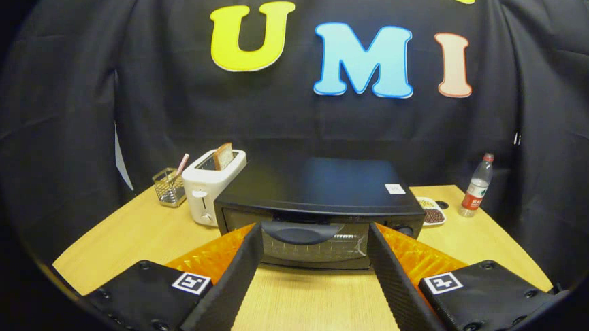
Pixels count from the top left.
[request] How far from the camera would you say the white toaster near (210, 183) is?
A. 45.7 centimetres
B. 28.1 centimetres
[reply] A
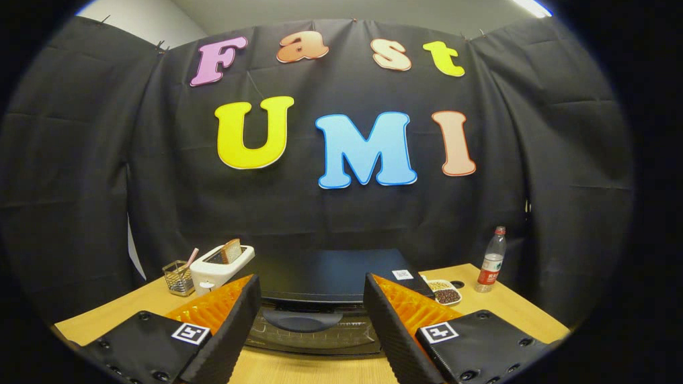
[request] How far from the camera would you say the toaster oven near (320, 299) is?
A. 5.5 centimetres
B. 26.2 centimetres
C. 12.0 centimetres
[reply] B
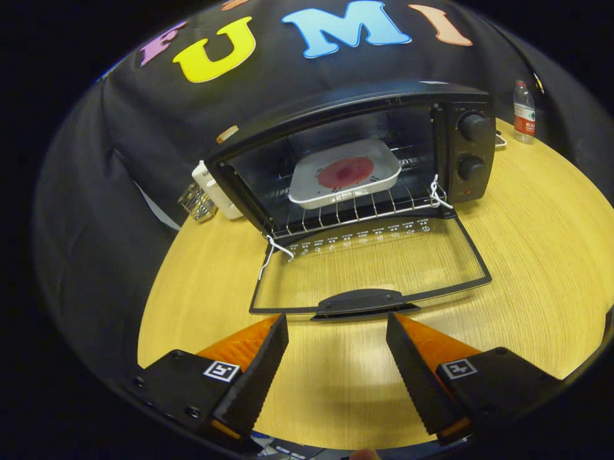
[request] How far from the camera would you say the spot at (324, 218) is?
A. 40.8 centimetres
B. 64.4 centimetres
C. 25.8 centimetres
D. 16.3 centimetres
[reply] C
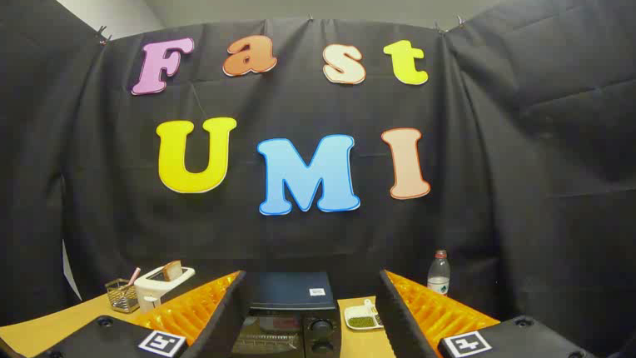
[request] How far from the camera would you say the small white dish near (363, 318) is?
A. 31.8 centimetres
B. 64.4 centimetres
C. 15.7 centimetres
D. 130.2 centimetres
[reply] B
